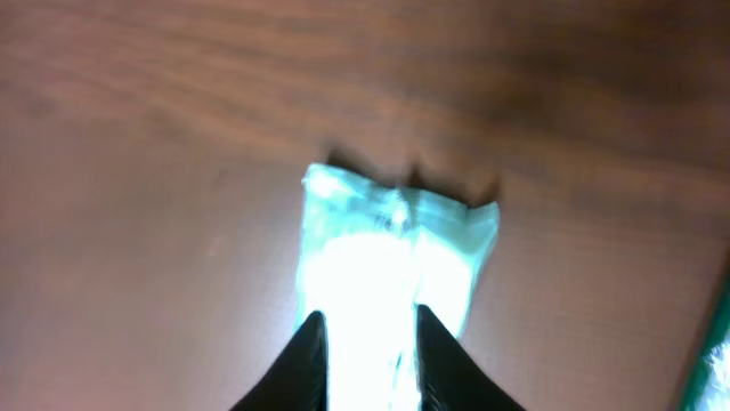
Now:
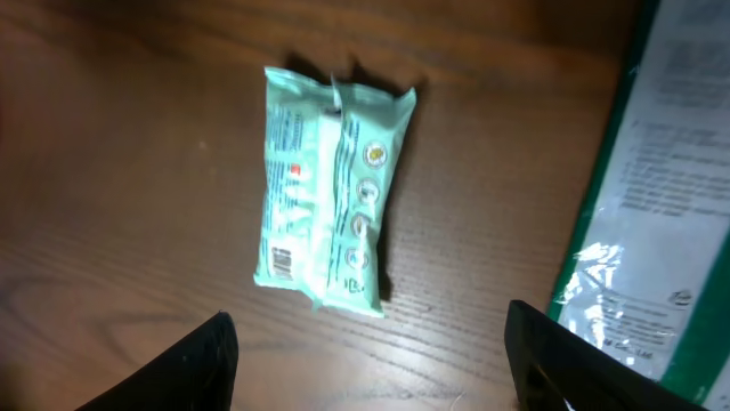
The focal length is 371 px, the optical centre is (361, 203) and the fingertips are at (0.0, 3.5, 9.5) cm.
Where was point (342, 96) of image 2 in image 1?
[410, 210]
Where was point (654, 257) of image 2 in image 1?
out of view
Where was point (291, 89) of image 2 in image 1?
[344, 196]
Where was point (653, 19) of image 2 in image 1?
out of view
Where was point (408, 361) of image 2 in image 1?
out of view
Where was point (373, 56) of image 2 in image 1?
[440, 153]
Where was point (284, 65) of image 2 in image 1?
[328, 159]
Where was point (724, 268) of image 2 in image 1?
out of view
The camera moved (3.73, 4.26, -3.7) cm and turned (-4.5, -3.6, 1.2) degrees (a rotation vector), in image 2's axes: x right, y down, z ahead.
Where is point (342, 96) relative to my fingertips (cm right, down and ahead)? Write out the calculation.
Same point in image 1: (410, 210)
Lens distortion: small
Corrected for the turn = (410, 210) rotated by (4.5, 3.6, -1.2) degrees = (434, 179)
Disparity in x = 434 - 342 = 92 px
Pixels from centre = 434 - 361 = 73 px
Depth = (focal length × move right - pixels from centre × move ahead) / disparity = (371 × 3.73 - 73 × (-3.7)) / 92 = (1383.83 - (-270.1)) / 92 = 1653.93 / 92 = 18.0 cm
Right of the camera = (x - centre x) × depth / focal length = (342 - 361) × 18.0 / 371 = -0.9 cm
Down from the camera = (y - centre y) × depth / focal length = (96 - 203) × 18.0 / 371 = -5.2 cm
Offset = (right, down, depth) - fingertips = (-0.9, -5.2, 18.0) - (0.0, 3.5, 9.5) = (-0.9, -8.7, 8.5) cm
Is that point where the fingertips would close? no
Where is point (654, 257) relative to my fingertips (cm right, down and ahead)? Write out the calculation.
Same point in image 1: out of view, so can't triangulate
Depth by eye ≈ 17.0 cm
Right of the camera ≈ 13.6 cm
Down from the camera ≈ 2.5 cm
Offset = (right, down, depth) - fingertips = (13.6, 2.5, 17.0) - (0.0, 3.5, 9.5) = (13.6, -1.0, 7.5) cm
Is that point where the fingertips would close? no
